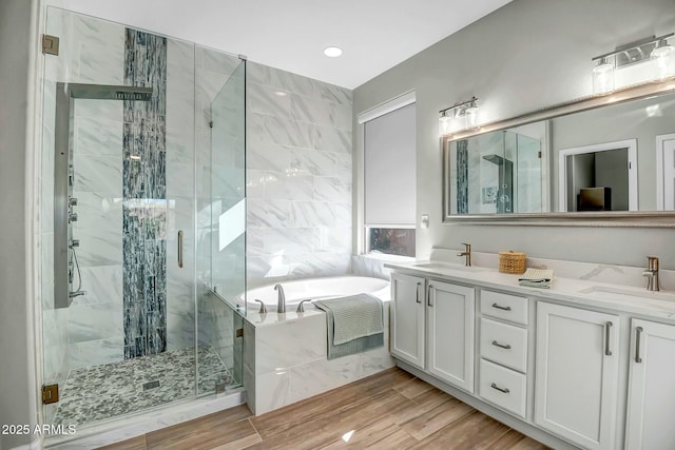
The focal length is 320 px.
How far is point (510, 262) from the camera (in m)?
2.125
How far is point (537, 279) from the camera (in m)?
1.783
